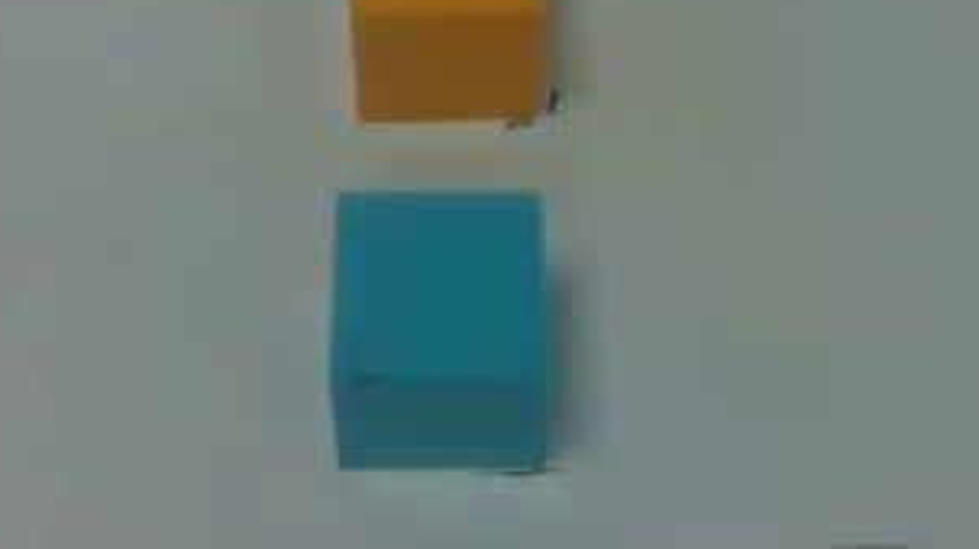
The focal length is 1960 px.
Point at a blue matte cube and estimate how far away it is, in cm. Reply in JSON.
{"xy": [437, 272], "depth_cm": 37.2}
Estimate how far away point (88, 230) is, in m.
0.42
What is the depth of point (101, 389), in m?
0.40
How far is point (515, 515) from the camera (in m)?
0.39
